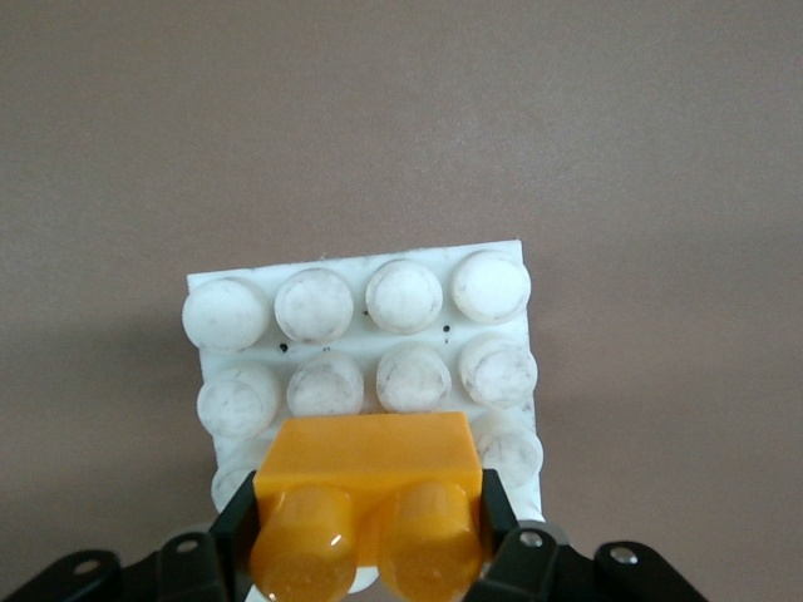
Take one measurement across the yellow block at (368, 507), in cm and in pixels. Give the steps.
Physical size ≈ 6.1 cm
Opposite edges: (259, 507), (478, 507)
Apparent size = 478 - 259 = 219 px
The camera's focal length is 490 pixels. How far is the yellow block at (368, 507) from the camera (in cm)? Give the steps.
Distance from the camera = focal length * physical size / apparent size = 490 * 6.1 / 219 = 13.6 cm
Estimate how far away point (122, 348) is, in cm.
18.9
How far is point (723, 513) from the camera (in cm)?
21.0
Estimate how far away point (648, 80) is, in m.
0.183
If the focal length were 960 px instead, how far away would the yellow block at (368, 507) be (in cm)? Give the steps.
Distance from the camera = focal length * physical size / apparent size = 960 * 6.1 / 219 = 26.7 cm
